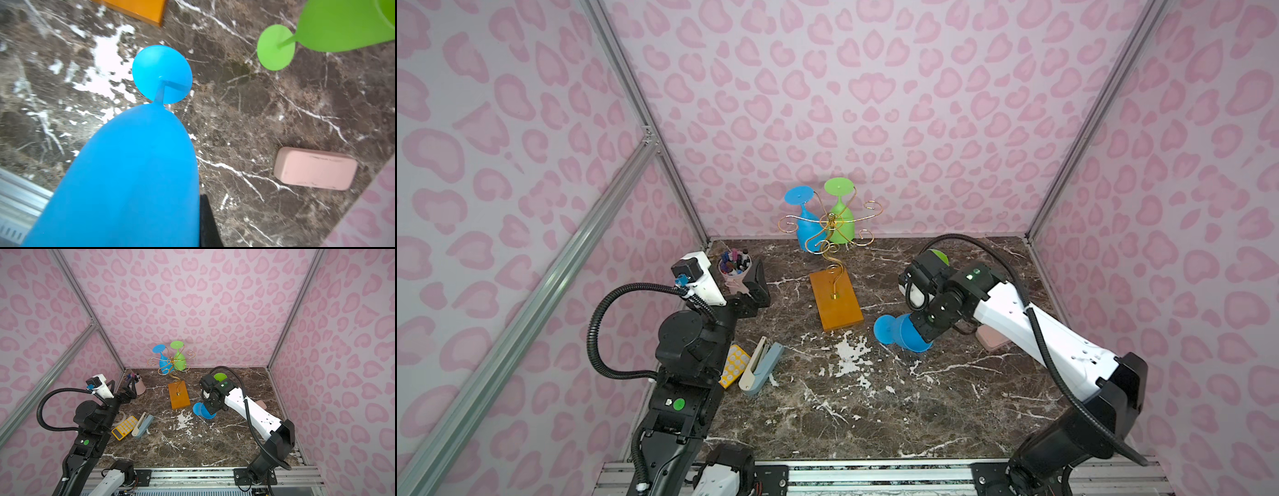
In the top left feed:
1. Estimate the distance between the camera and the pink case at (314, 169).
10.9 in
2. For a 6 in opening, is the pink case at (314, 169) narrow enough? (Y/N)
Y
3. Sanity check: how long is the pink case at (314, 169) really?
6.6 in
